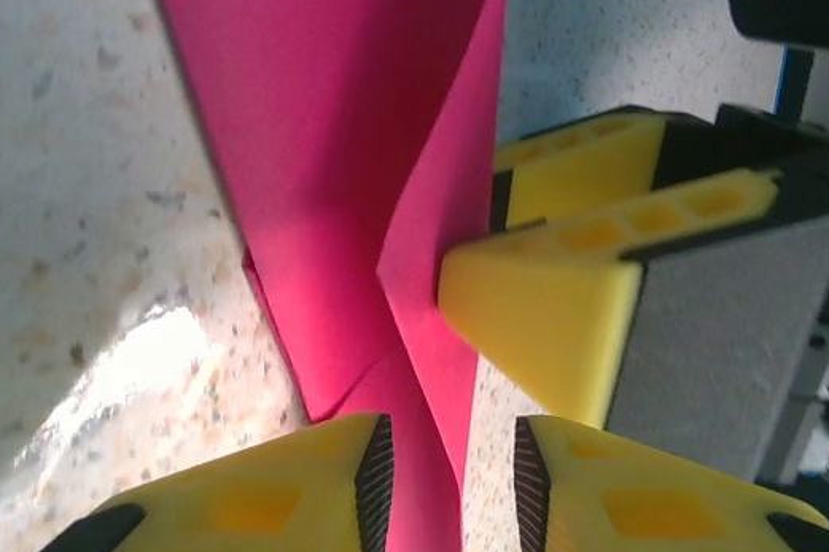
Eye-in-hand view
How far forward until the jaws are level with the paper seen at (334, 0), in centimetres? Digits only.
4.8
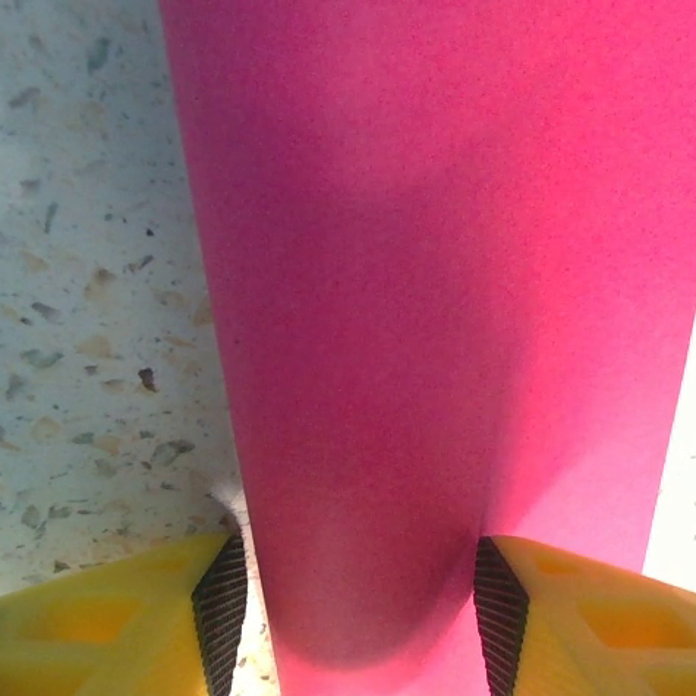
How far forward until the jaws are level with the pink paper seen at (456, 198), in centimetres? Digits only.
1.2
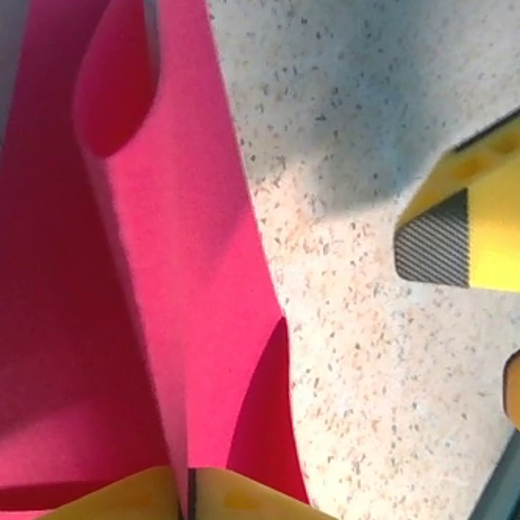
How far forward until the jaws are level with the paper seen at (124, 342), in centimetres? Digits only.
3.4
